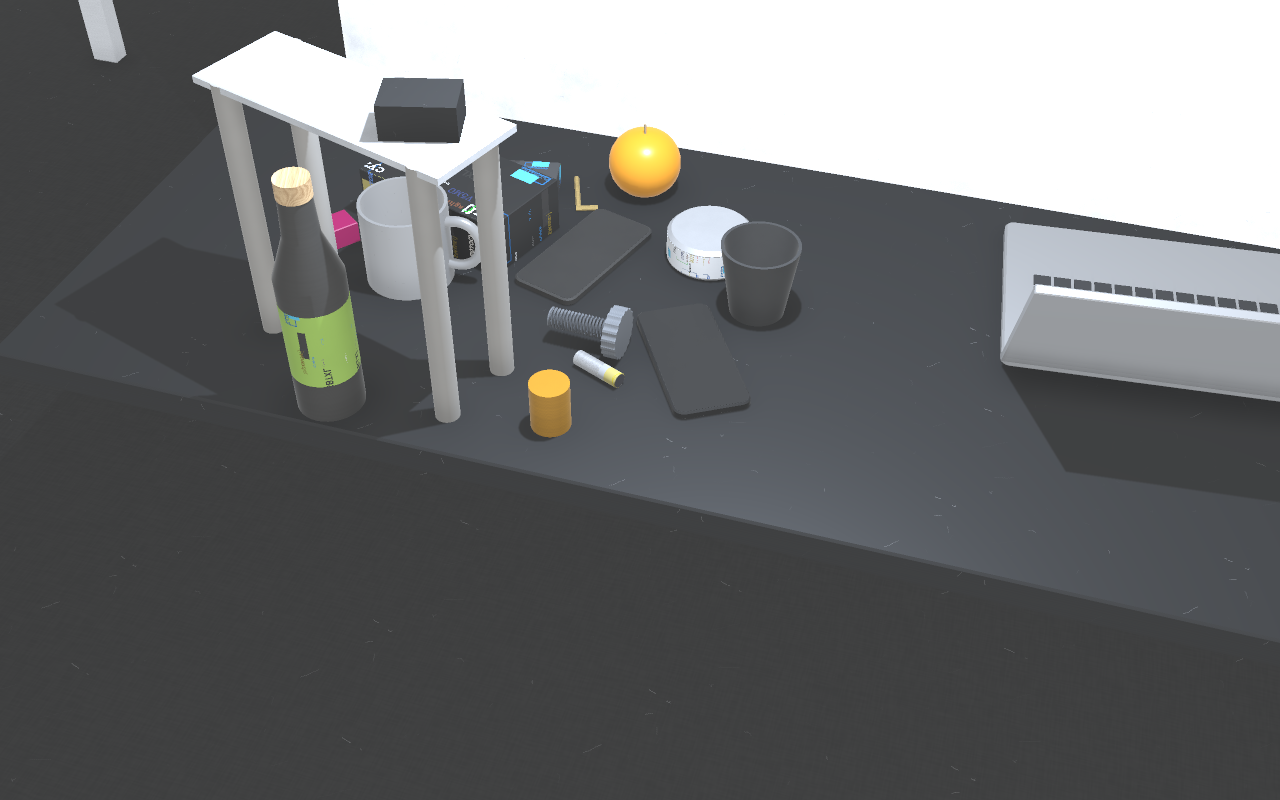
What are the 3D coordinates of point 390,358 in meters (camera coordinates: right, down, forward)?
(-0.228, -0.038, 1.307)

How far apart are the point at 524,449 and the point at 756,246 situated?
1.015 ft

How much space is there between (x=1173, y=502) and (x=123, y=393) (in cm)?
91.6

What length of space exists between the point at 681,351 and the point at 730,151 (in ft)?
1.92

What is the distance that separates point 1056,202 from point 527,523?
32.24 inches

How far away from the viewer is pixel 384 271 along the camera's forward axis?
1352 millimetres

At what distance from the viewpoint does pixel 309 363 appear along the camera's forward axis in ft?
3.94

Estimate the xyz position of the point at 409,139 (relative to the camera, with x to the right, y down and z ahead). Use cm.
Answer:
(-17.6, -19.9, 109.7)

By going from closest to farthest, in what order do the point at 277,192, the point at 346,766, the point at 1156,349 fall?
the point at 277,192 < the point at 1156,349 < the point at 346,766

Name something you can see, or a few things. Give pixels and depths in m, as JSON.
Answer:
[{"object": "block", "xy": [420, 110], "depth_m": 1.080}, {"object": "can", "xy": [700, 240], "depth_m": 1.386}]

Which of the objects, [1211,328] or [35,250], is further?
[35,250]

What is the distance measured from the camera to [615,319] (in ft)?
4.20

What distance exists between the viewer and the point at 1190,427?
4.081 feet

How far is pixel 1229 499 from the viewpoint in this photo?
1.18 meters

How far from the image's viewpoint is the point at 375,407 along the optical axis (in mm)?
1258

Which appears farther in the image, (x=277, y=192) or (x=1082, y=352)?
(x=1082, y=352)

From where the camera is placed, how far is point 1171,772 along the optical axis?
1.70m

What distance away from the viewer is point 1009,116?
5.481 feet
